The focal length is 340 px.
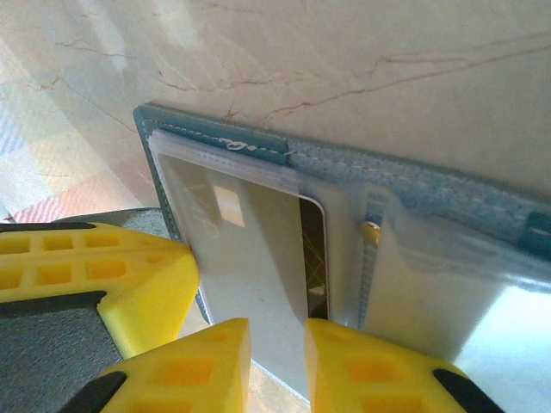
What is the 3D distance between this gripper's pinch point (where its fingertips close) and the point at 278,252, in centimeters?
2.5

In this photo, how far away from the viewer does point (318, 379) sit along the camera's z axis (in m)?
0.068

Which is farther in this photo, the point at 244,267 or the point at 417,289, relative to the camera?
the point at 244,267

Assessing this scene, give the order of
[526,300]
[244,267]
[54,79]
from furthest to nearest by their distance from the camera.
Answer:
[54,79], [244,267], [526,300]

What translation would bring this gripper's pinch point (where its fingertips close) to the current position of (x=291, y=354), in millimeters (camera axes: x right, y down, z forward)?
(5, 14, 19)

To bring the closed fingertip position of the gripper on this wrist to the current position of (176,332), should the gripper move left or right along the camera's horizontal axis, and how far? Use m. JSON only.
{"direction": "left", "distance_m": 0.031}

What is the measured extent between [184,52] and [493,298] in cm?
8.1

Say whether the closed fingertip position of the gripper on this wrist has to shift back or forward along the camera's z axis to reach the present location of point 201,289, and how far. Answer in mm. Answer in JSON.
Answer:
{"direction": "forward", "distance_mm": 35}

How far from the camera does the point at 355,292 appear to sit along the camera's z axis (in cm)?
7.5

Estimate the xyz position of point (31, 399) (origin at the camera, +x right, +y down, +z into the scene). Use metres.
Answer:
(-0.056, 0.045, 0.078)

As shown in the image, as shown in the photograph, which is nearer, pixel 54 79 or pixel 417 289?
pixel 417 289

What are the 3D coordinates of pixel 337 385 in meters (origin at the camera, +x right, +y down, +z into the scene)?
(0.011, 0.031, 0.059)

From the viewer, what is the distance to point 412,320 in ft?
0.227

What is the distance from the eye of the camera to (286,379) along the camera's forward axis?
12.8cm

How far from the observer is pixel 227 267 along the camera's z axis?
10.5 centimetres

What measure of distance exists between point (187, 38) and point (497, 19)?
0.061m

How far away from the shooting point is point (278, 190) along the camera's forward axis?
7.3 centimetres

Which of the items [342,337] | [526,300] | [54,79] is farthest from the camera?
[54,79]

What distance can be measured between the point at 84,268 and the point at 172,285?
0.025m

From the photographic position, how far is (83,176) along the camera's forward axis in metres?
0.174

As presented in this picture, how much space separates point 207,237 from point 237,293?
0.073 ft

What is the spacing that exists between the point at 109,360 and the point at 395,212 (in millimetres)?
78

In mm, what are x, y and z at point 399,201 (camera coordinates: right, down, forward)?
(23, -1, 60)

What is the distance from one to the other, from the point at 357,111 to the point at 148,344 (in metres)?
0.080

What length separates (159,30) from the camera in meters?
0.081

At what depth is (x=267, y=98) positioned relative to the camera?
7.1 centimetres

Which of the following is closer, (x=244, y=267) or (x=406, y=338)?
(x=406, y=338)
